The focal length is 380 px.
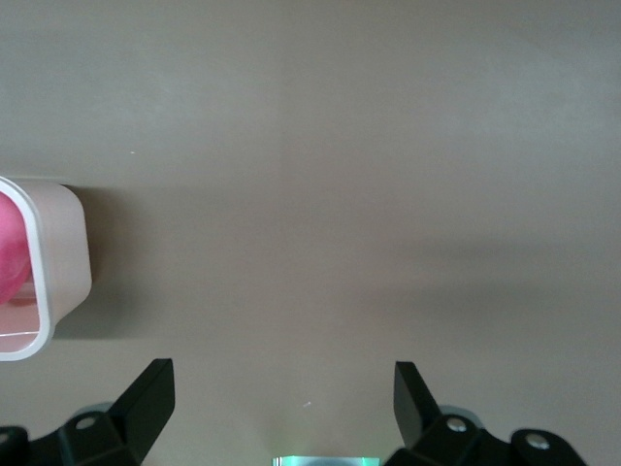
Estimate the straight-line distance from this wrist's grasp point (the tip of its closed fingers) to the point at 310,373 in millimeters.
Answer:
498

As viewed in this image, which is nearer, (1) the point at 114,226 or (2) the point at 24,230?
(2) the point at 24,230

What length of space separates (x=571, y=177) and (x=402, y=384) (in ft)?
1.879

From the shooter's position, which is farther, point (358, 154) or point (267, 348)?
point (267, 348)

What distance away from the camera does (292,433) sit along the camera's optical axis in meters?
0.654

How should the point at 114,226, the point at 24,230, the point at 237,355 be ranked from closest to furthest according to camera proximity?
the point at 24,230, the point at 114,226, the point at 237,355

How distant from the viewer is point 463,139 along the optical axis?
1.805ft

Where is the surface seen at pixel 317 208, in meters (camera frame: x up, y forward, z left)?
(0.040, 0.572, -0.007)

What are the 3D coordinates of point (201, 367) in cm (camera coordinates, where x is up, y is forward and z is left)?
(-22.4, 63.0, 18.8)

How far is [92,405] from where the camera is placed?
0.646 m

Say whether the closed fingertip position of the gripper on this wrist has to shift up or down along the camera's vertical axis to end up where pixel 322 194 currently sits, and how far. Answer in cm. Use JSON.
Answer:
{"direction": "up", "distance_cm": 12.0}

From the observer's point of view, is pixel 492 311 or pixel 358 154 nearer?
pixel 358 154

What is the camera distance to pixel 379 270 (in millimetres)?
592

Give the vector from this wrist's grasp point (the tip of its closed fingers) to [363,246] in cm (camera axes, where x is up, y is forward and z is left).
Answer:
(4.2, 42.1, -8.9)

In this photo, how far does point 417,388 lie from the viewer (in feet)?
0.436

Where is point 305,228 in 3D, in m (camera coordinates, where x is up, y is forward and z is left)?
(0.009, 0.579, 0.012)

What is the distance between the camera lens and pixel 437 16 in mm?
516

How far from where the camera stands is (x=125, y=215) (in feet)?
1.892

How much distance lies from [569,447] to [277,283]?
51.7 cm

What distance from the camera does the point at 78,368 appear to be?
632 mm

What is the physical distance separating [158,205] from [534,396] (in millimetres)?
696

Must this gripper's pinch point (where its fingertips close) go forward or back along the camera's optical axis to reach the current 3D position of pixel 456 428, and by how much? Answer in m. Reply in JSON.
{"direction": "back", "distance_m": 0.059}

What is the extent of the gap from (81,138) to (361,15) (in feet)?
1.455

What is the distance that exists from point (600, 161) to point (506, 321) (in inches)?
11.03

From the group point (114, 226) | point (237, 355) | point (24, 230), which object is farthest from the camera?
point (237, 355)

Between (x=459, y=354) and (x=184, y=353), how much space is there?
45.7cm

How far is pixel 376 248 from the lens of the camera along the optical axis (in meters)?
0.585
